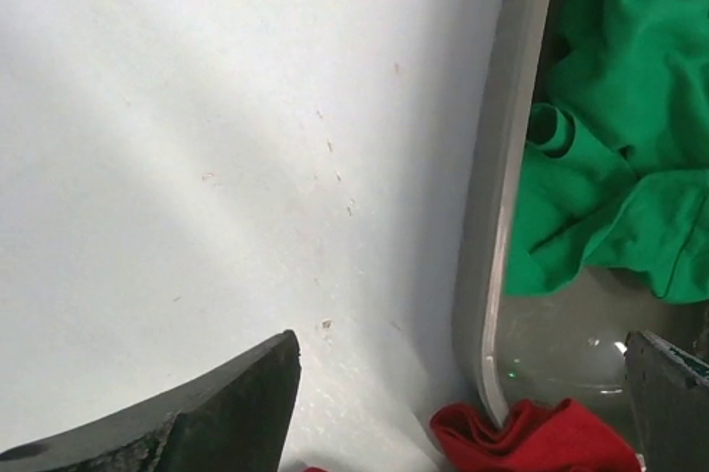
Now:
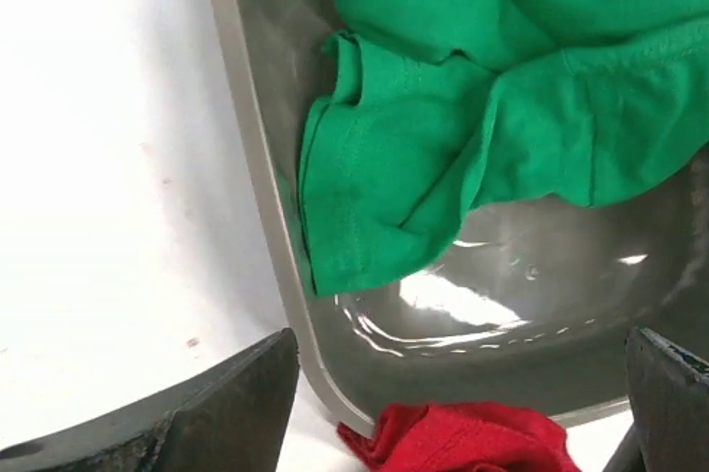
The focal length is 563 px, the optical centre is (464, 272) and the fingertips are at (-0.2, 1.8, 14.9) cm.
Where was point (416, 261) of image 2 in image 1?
[538, 288]
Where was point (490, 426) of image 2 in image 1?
[597, 434]
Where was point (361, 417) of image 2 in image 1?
[504, 407]
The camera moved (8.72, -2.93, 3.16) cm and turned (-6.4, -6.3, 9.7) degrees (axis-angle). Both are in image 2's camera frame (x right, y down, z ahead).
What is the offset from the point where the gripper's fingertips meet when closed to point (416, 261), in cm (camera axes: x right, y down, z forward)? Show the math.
Match in image 1: (538, 288)
Lens distortion: small
Corrected for the turn = (538, 288) rotated by (6.4, 6.3, -9.7) degrees = (599, 207)
Parallax in x = 599 − 416 = 183 px
Pixels from centre = 599 − 464 = 135 px
Depth = (focal length × move right − pixels from centre × move ahead) ÷ parallax = (563 × 8.72 − 135 × 3.16) ÷ 183 = (4909.36 − 426.6) ÷ 183 = 4482.76 ÷ 183 = 24.5 cm
Right of the camera = (x − centre x) × depth ÷ focal length = (416 − 464) × 24.5 ÷ 563 = -2.1 cm
Down from the camera = (y − centre y) × depth ÷ focal length = (261 − 272) × 24.5 ÷ 563 = -0.5 cm
Offset = (right, down, depth) − fingertips = (-2.1, -0.5, 24.5) − (-0.2, 1.8, 14.9) = (-1.9, -2.3, 9.6) cm
Would the fingertips close on that exact spot? no
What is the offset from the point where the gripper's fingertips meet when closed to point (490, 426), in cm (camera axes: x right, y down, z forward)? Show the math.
Match in image 1: (597, 434)
Lens distortion: small
Corrected for the turn = (597, 434) rotated by (6.4, 6.3, -9.7) degrees = (681, 342)
Parallax in x = 681 − 490 = 191 px
Pixels from centre = 681 − 464 = 217 px
Depth = (focal length × move right − pixels from centre × move ahead) ÷ parallax = (563 × 8.72 − 217 × 3.16) ÷ 191 = (4909.36 − 685.72) ÷ 191 = 4223.64 ÷ 191 = 22.1 cm
Right of the camera = (x − centre x) × depth ÷ focal length = (490 − 464) × 22.1 ÷ 563 = 1.0 cm
Down from the camera = (y − centre y) × depth ÷ focal length = (426 − 272) × 22.1 ÷ 563 = 6.0 cm
Offset = (right, down, depth) − fingertips = (1.0, 6.0, 22.1) − (-0.2, 1.8, 14.9) = (1.2, 4.2, 7.2) cm
Would the fingertips close on that exact spot? no
